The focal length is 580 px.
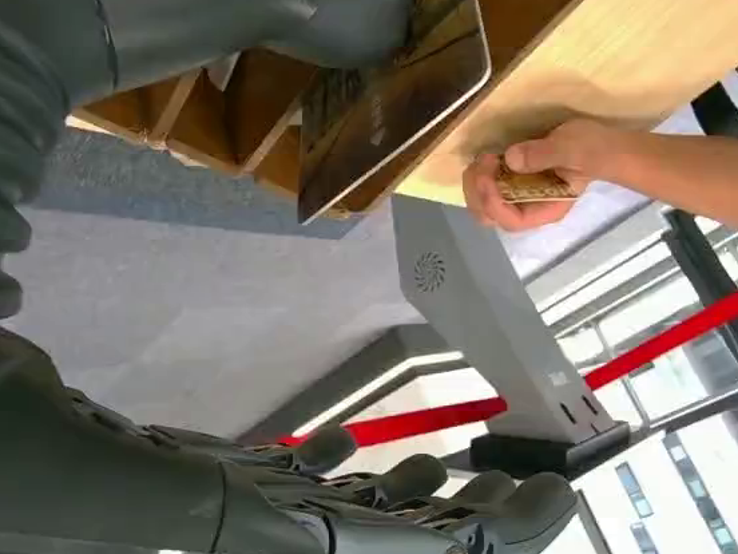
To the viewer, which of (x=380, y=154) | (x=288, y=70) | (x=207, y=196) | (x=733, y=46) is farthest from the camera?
(x=207, y=196)

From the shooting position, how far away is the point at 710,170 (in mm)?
464

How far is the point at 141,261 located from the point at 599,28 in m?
1.809

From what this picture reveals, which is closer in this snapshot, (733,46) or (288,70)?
(288,70)

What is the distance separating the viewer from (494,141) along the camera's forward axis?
0.441 metres

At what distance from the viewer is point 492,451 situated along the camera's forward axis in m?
1.237

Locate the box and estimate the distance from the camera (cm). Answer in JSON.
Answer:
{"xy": [209, 109], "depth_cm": 17.3}

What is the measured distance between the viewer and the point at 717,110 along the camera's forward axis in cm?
71.3

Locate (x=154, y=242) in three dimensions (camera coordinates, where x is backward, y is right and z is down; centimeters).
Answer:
(-185.8, -66.3, -10.5)

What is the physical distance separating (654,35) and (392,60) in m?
0.336

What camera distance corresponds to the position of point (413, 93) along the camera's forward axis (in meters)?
0.114

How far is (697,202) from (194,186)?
1425 millimetres

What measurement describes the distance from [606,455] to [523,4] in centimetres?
120.9

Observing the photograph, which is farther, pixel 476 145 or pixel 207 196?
pixel 207 196

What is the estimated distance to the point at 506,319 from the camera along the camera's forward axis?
1.275 meters

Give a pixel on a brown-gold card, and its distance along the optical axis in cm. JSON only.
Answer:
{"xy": [536, 186], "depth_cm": 43.2}

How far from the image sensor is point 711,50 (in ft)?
1.381

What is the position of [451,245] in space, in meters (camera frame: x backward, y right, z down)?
(-1.336, 0.193, -0.073)

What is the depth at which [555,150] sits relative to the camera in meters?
0.426
